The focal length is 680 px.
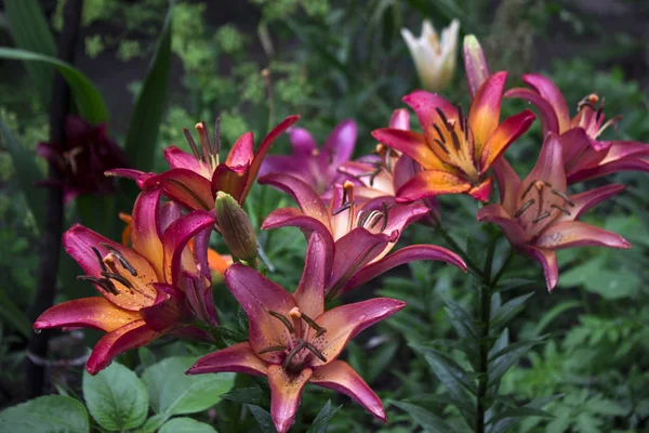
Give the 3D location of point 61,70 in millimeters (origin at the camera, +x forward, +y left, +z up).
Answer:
(950, 371, 205)

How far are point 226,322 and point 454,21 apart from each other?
3.07ft

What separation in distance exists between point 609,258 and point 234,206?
1.04 m

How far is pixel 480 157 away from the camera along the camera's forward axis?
682mm

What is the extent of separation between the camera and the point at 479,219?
0.63 meters

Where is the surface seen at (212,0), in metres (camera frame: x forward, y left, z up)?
(3.13, 0.52, 1.00)

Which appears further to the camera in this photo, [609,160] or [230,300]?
[230,300]

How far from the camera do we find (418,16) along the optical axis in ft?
8.93

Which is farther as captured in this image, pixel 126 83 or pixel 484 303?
pixel 126 83

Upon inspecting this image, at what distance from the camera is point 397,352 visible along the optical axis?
4.83 ft

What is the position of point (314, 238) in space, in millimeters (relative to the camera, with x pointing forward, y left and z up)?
(555, 8, -18)

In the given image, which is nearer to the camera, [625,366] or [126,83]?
[625,366]

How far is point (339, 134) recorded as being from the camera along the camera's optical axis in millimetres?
1098

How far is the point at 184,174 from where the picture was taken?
56cm

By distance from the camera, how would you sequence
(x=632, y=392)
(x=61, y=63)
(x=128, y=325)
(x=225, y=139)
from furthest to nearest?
(x=225, y=139) → (x=632, y=392) → (x=61, y=63) → (x=128, y=325)

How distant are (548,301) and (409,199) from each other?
0.98 meters

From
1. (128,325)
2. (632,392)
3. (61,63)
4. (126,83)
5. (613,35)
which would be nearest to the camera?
(128,325)

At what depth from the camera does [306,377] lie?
1.71 ft

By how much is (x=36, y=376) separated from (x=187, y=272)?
1.93ft

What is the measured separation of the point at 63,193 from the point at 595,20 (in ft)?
9.64

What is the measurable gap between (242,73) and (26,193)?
0.70 m

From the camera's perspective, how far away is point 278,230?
1146mm

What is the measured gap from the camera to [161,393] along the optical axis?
0.66 metres
